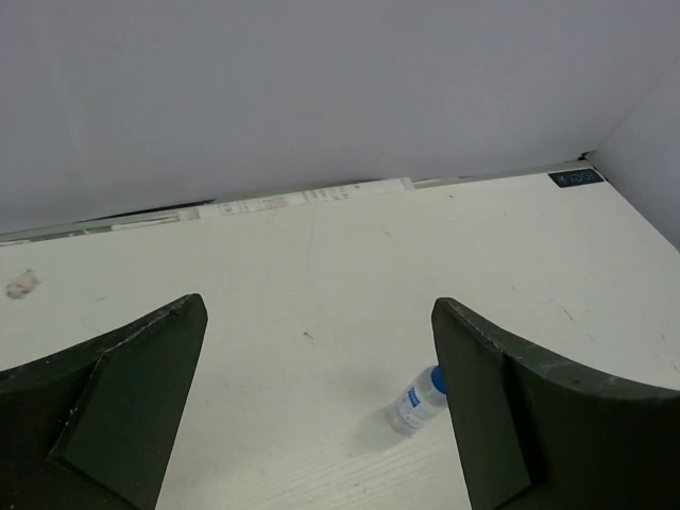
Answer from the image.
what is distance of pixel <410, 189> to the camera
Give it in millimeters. Around 593 mm.
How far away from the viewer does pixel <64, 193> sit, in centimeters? It's roughly 42.2 cm from the lens.
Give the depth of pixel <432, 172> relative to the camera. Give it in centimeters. Roughly 62.9 cm.
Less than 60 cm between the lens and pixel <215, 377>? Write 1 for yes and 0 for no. 1
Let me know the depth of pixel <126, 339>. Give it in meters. Its depth is about 0.101 m.
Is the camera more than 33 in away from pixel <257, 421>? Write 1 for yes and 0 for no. 0
